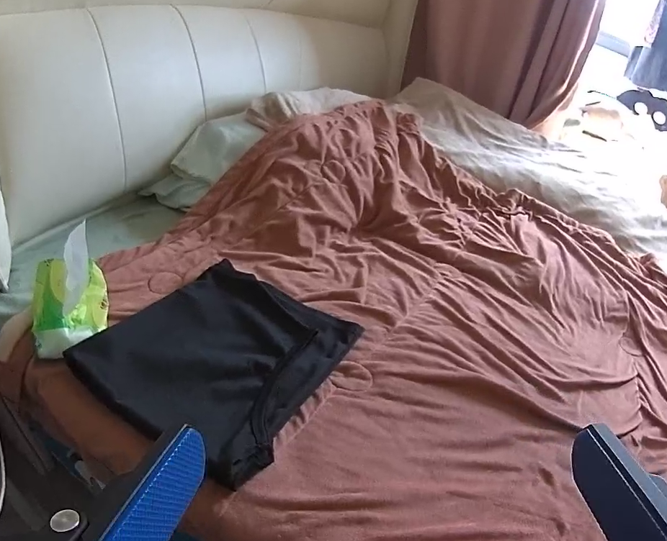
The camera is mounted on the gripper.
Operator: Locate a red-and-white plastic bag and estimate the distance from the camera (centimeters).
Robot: red-and-white plastic bag not visible
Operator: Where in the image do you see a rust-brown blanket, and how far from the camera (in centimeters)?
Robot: x=490, y=316, 66.4 cm
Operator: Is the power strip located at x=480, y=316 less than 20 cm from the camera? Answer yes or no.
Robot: can't see any power strip
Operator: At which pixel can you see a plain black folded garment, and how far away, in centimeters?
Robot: x=216, y=352, 48.5 cm
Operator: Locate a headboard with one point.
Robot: x=180, y=49
